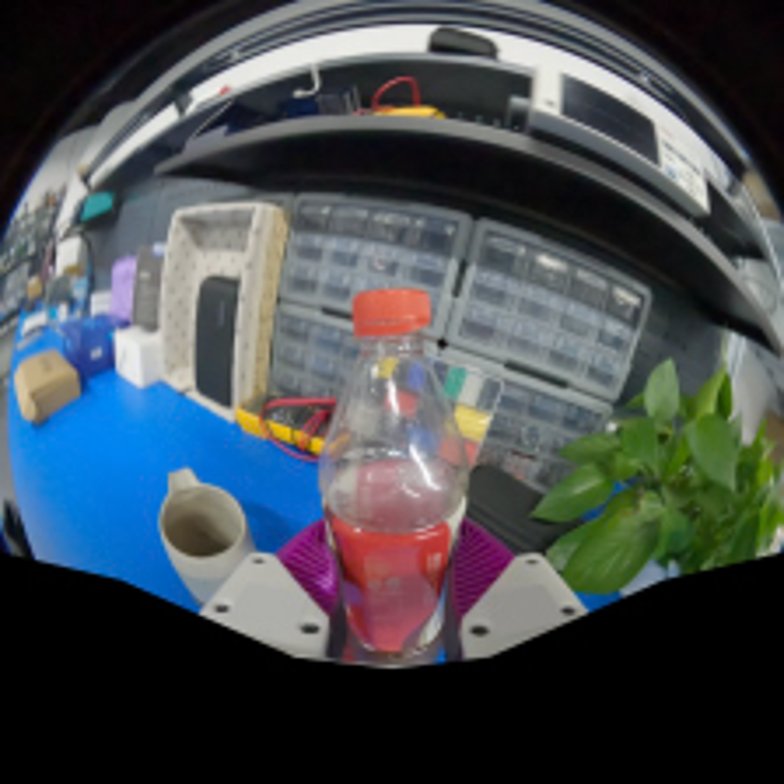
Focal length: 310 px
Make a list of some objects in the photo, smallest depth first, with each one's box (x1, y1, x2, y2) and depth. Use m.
beige mug: [158, 469, 256, 606]; 0.215 m
black case: [469, 466, 581, 553]; 0.331 m
clear plastic drawer organizer: [448, 220, 651, 402]; 0.367 m
black case: [196, 276, 238, 406]; 0.395 m
clear plastic drawer organizer: [280, 196, 472, 340]; 0.419 m
black case: [133, 248, 164, 332]; 0.468 m

